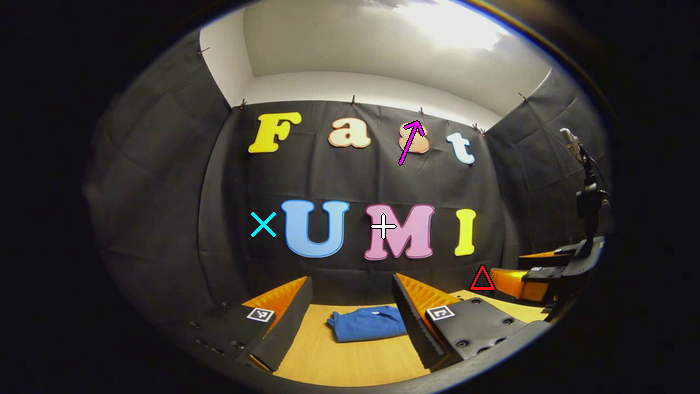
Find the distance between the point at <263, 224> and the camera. 0.794 meters.
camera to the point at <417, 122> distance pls 0.876 meters.
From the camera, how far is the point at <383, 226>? 0.800 meters.
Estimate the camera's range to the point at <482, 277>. 0.752 meters.
